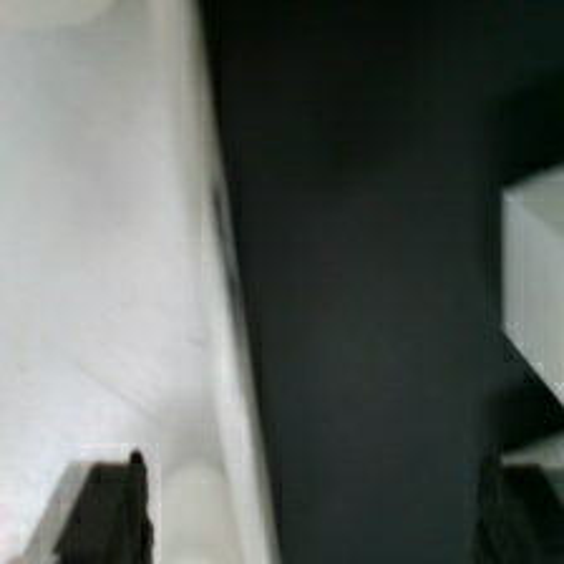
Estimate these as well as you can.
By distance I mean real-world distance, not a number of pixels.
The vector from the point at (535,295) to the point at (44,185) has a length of 0.15 m.
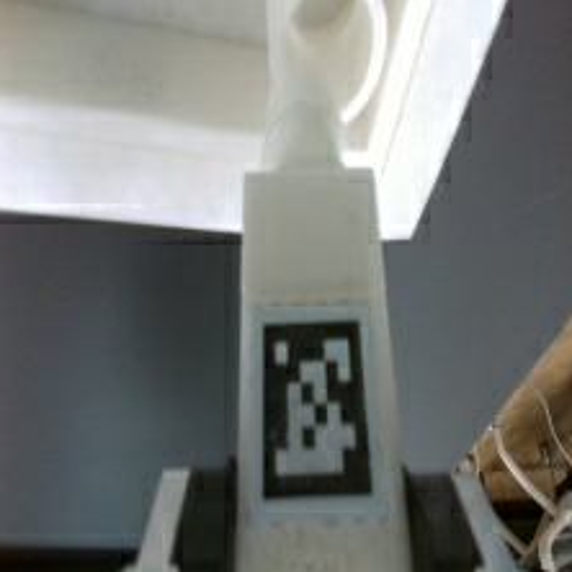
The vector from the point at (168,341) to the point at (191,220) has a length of 0.10 m.
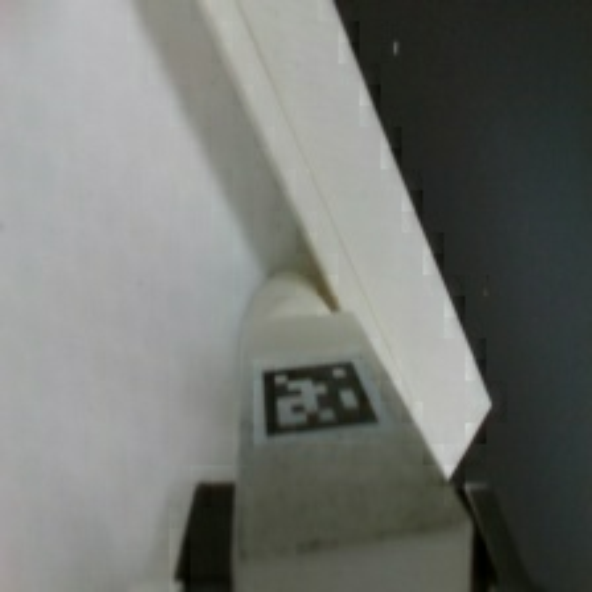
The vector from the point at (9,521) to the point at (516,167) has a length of 0.19 m.
